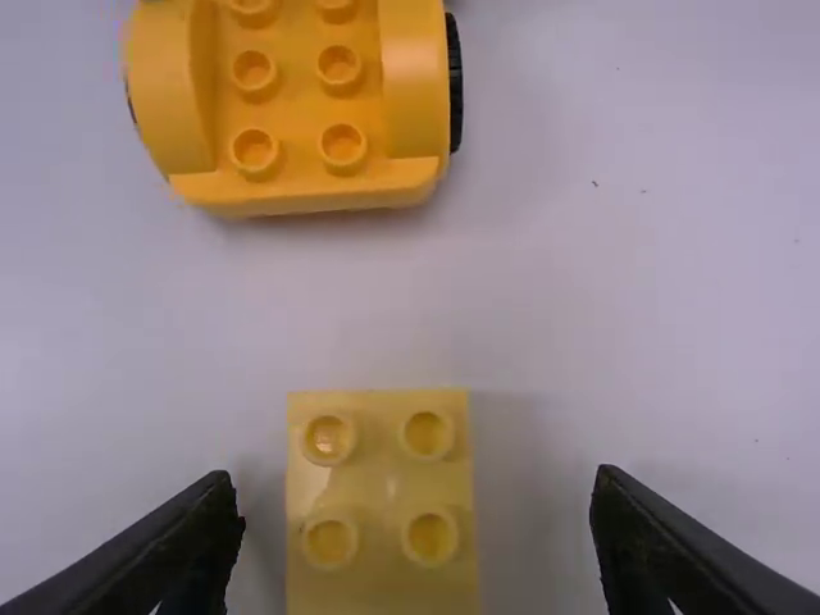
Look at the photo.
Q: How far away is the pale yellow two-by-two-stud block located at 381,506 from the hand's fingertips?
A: 1.2 centimetres
